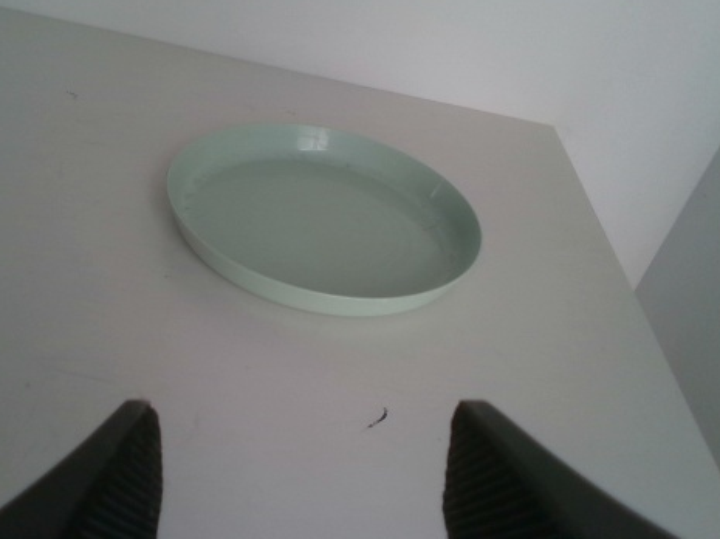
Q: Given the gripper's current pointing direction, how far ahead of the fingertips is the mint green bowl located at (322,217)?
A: The mint green bowl located at (322,217): 310 mm.
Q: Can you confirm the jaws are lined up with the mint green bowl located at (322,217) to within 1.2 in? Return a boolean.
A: false
